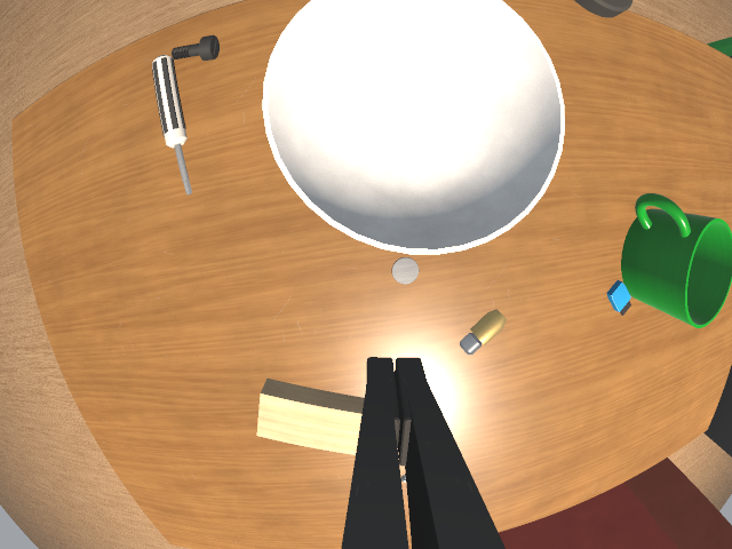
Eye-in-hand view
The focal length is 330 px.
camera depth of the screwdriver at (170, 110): 18.6 cm.
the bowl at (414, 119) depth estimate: 20.7 cm.
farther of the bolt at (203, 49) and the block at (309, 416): The block.
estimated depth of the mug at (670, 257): 17.9 cm.
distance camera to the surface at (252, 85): 20.0 cm.
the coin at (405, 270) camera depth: 23.3 cm.
